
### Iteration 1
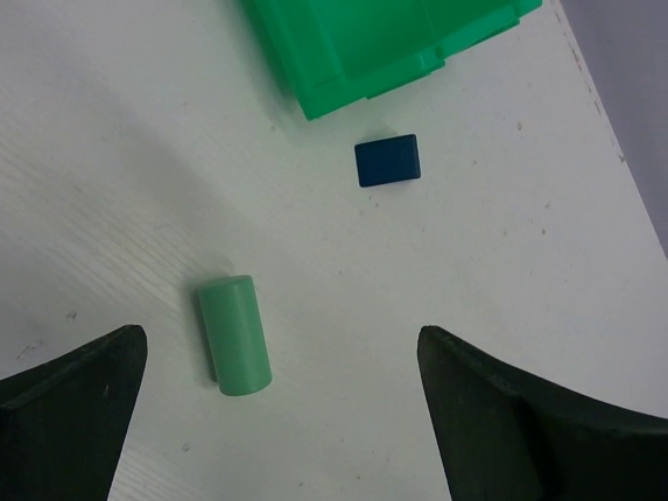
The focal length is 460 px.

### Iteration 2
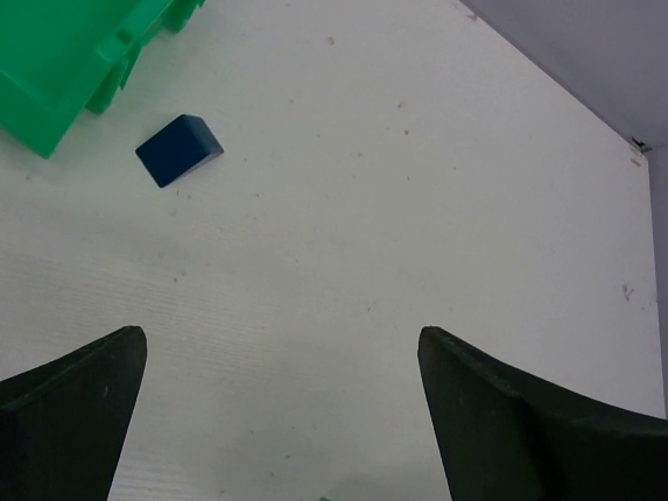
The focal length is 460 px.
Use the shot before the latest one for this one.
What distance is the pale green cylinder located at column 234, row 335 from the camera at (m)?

0.228 metres.

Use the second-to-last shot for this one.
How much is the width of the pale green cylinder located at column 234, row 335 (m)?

0.029 metres.

